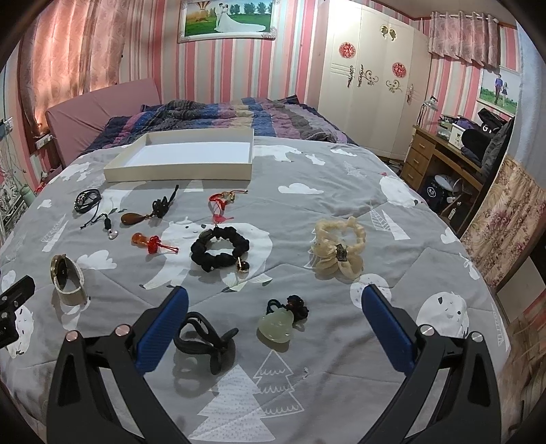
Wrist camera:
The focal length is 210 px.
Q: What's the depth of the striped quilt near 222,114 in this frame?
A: The camera is 160.6 centimeters from the striped quilt near 222,114.
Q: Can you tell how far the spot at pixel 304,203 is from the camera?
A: Approximately 34.3 centimeters.
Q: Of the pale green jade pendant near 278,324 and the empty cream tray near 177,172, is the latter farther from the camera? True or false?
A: true
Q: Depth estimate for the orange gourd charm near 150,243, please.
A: Maybe 22.5 centimeters.
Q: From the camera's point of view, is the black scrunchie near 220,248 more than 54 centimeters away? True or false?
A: false
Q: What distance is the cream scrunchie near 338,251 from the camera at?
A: The depth is 24.4 centimeters.
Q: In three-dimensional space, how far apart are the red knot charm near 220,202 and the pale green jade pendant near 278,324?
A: Roughly 20.4 centimeters.
